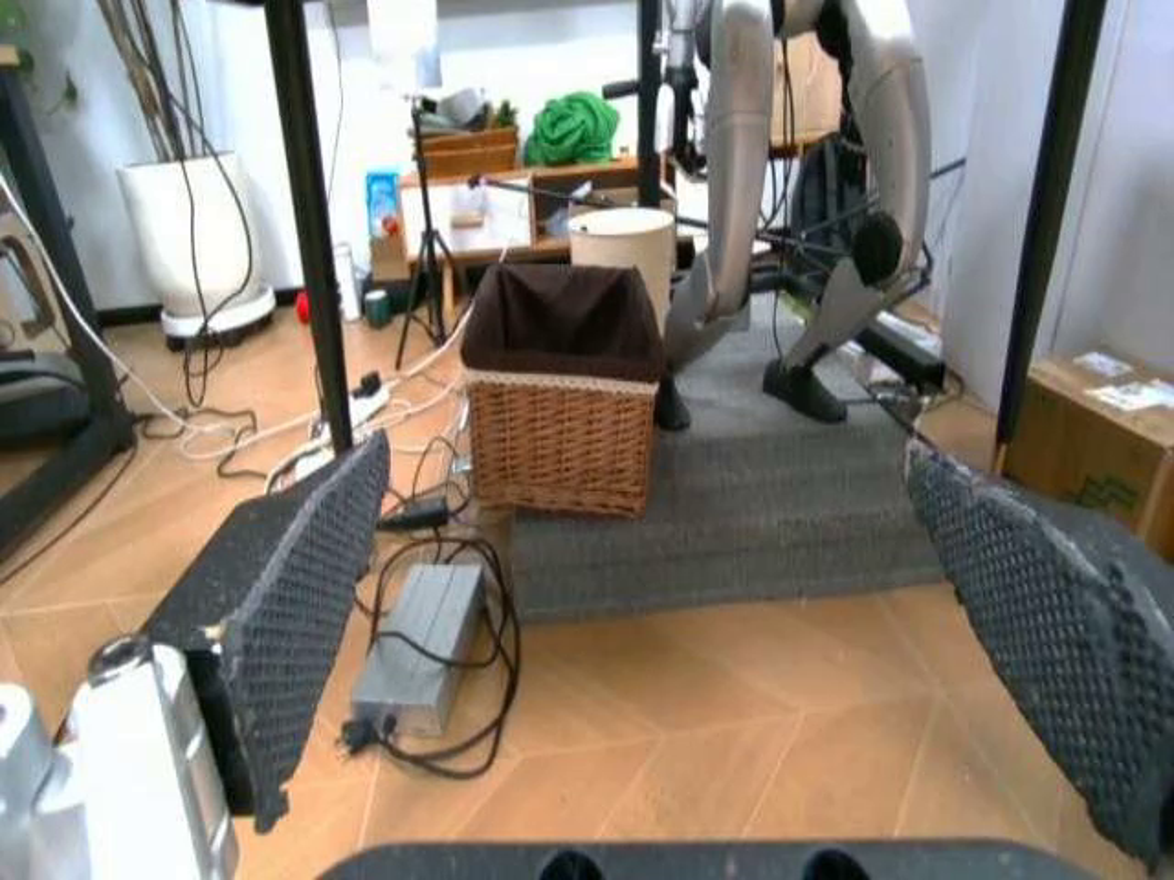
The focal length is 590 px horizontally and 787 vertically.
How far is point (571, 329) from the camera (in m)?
1.295
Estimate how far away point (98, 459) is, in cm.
150.6
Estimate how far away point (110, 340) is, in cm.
236.6
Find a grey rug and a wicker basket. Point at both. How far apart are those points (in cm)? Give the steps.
Grey rug: at (773, 505), depth ≈ 100.4 cm
Wicker basket: at (560, 440), depth ≈ 95.4 cm
Offset across the image ≈ 36.9 cm
Depth offset = 100.4 - 95.4 = 5.0 cm
Total distance = √(offset across the image² + depth offset²) = √(36.9² + 5.0²) = 37.2 cm
